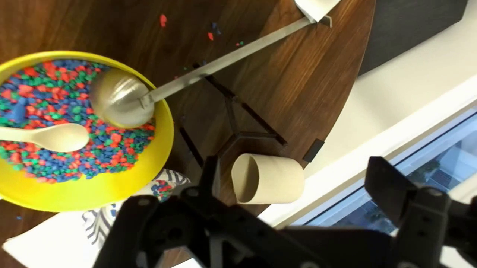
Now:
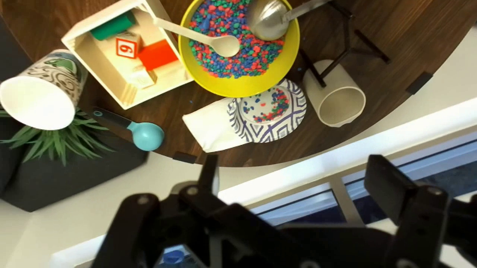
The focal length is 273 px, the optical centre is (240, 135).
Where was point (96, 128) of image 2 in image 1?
out of view
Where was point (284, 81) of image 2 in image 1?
[163, 173]
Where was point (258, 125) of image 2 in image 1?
hidden
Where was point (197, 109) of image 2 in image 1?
[32, 228]
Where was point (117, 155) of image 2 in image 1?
out of view
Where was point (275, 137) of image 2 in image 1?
hidden
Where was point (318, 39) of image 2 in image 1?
[201, 116]
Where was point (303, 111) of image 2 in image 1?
hidden
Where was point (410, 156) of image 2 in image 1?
[314, 210]
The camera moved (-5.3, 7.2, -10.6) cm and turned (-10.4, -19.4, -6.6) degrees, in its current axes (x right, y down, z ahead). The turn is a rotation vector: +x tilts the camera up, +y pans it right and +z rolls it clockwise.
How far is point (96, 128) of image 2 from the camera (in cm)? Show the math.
Same point in image 1: out of view, so can't triangulate
Depth by eye ≈ 107.4 cm
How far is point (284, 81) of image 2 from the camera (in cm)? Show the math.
Same point in image 1: (163, 173)
Lens distortion: small
Corrected for the turn = (163, 173) rotated by (10.4, 19.4, 6.6) degrees = (257, 119)
Shift in y = 119 - 81 = 38 px
Pixels from centre = 119 - 135 = -16 px
Depth = (focal length · move down - pixels from centre · move ahead) / shift = (273 · 7.2 - (-16) · (-10.6)) / 38 = (1965.6 - 169.6) / 38 = 1796 / 38 = 47.3 cm
